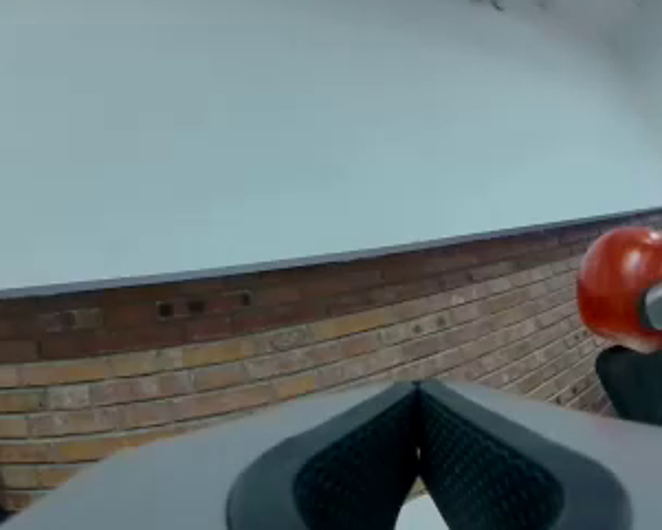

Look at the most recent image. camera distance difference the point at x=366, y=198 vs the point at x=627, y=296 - 73.7 centimeters
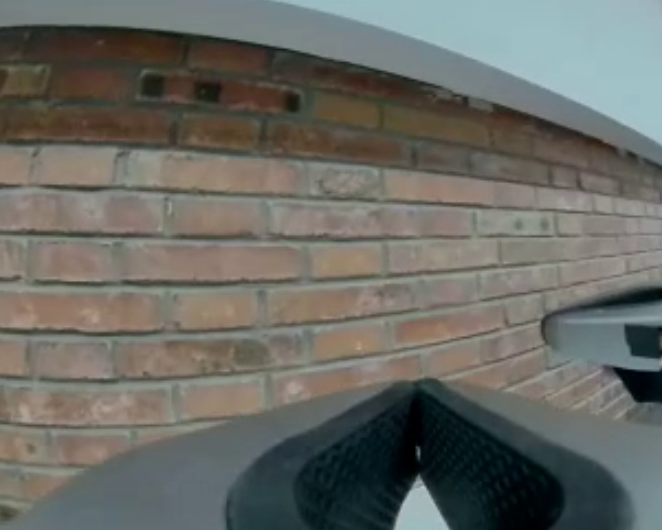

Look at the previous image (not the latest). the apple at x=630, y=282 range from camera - 12.5 centimeters
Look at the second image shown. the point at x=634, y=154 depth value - 77.3 centimeters
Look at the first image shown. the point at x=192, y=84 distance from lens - 81.8 centimeters
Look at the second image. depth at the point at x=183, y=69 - 41.7 centimeters
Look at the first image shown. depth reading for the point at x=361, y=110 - 94.3 centimeters
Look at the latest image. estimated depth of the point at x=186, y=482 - 6.7 centimeters
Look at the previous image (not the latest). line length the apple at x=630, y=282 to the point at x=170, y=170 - 84.4 centimeters
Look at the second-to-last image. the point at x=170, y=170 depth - 74.8 centimeters
